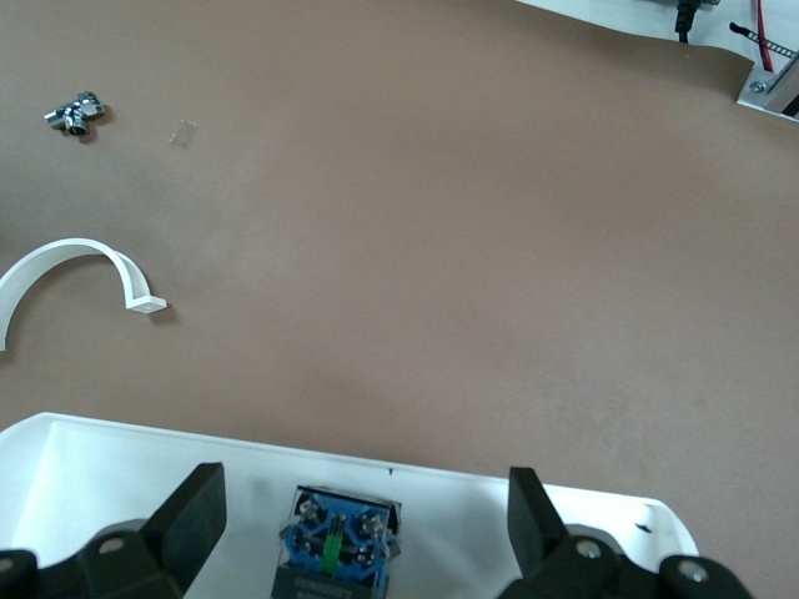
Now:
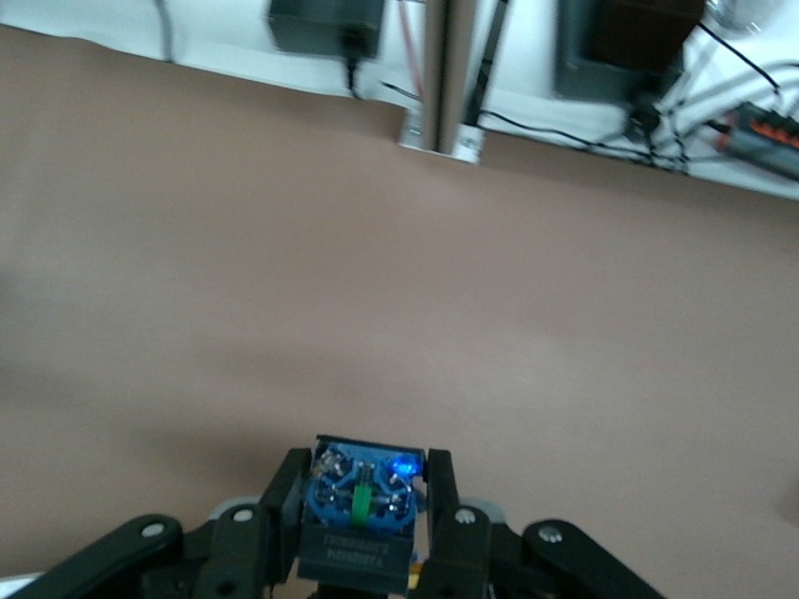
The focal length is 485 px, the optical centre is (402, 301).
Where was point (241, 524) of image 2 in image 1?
on the gripper
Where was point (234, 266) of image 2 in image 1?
[513, 206]
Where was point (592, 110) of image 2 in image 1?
out of view
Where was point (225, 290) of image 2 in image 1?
[500, 229]
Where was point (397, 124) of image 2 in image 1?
[739, 78]
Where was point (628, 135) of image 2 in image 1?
out of view
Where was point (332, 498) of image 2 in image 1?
moved
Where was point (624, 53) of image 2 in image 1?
out of view
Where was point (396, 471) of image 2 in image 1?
moved
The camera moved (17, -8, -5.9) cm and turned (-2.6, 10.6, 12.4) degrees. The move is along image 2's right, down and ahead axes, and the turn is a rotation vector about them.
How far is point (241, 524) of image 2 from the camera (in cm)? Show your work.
Same point in image 1: it moves with the camera, so can't triangulate
Depth ≈ 11.3 cm
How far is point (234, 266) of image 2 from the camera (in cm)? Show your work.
Same point in image 1: (513, 206)
Lens distortion: small
Without the rotation = (513, 206) rotated by (2.6, -10.6, -12.4) degrees = (398, 173)
Shift in x = 398 - 234 = 164 px
Pixels from centre = 398 - 402 = -4 px
Depth = (focal length × move right - pixels from centre × move ahead) / shift = (485 × 17 - (-4) × (-5.9)) / 164 = (8245 - 23.6) / 164 = 8221.4 / 164 = 50.1 cm
